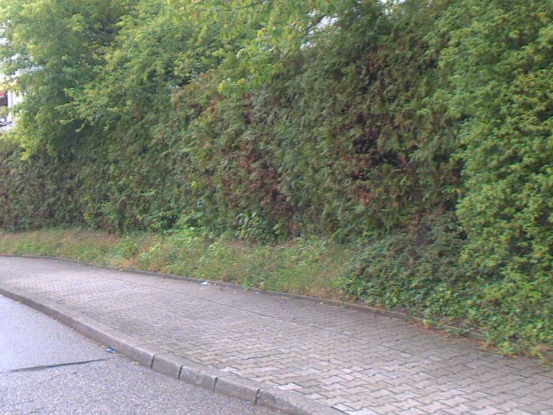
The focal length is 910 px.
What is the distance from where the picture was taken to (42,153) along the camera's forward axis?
71.3 feet

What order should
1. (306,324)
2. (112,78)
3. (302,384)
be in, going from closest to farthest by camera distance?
(302,384), (306,324), (112,78)

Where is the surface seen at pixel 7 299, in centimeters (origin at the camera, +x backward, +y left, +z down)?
(-1372, 416, 136)

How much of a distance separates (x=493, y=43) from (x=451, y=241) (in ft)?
6.33

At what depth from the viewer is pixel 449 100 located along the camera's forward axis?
26.5 ft

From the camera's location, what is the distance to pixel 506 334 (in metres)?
7.77

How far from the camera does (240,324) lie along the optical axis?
919cm

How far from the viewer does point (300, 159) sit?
11649 millimetres

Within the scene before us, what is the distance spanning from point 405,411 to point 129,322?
4386 mm

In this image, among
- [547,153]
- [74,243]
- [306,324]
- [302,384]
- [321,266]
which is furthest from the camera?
[74,243]

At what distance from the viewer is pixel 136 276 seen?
15.1 m

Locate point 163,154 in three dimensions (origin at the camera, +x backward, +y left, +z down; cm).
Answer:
(-1646, 206, -92)

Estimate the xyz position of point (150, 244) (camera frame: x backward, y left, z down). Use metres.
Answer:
(-16.72, 2.33, 0.66)

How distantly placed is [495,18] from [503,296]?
7.19ft

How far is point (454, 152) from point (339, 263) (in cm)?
244

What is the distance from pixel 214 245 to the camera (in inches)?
572

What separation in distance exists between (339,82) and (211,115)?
435cm

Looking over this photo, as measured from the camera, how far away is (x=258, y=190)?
1285 cm

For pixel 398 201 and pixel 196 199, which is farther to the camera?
pixel 196 199

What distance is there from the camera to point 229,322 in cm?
938

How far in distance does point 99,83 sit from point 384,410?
45.1 ft

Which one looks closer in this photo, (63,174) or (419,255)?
(419,255)

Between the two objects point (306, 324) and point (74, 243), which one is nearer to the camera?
point (306, 324)
